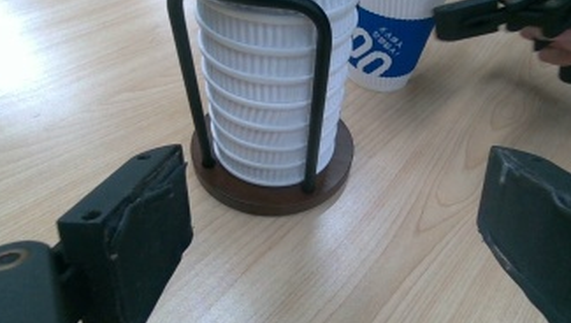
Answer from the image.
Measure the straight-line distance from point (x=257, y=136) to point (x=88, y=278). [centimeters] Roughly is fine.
approximately 14 cm
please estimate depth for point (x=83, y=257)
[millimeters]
approximately 71 mm
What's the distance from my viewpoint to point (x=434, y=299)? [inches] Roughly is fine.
approximately 8 in
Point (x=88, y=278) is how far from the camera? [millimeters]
approximately 73 mm
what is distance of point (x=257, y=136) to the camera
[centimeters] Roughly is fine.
approximately 20 cm
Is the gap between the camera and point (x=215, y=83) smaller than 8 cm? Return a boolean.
false
